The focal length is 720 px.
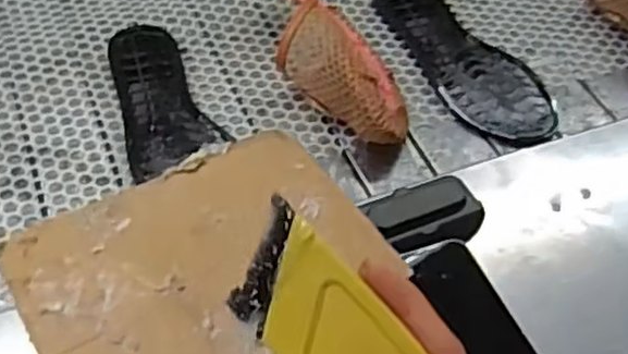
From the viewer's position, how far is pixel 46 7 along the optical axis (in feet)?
2.415

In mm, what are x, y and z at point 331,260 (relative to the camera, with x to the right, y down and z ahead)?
(7, 33, 288)

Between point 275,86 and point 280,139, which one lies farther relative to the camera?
point 275,86

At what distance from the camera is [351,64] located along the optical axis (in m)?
0.619

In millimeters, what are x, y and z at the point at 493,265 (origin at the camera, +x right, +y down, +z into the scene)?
(135, 67, 552)

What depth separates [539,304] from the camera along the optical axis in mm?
531

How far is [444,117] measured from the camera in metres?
0.673

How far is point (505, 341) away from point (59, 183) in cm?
37.7

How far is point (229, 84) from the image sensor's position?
0.689 meters

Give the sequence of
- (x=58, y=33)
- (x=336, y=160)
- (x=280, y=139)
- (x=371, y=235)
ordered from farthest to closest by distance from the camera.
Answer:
1. (x=58, y=33)
2. (x=336, y=160)
3. (x=280, y=139)
4. (x=371, y=235)

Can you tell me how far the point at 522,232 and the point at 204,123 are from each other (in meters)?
0.286

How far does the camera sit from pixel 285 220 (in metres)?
0.297

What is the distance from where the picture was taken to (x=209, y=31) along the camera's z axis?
730 mm

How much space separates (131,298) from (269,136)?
0.156 m

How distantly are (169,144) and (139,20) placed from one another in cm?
17.3

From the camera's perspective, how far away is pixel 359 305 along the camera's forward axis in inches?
11.12

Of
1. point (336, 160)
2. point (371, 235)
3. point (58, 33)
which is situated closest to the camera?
point (371, 235)

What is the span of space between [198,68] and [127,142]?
0.392ft

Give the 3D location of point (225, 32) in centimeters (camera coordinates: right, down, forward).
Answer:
(-9.0, -14.7, 73.1)

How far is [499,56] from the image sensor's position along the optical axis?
711 mm

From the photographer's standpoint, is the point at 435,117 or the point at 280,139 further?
the point at 435,117

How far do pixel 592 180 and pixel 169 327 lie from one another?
14.89 inches

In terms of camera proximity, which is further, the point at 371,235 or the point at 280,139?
the point at 280,139
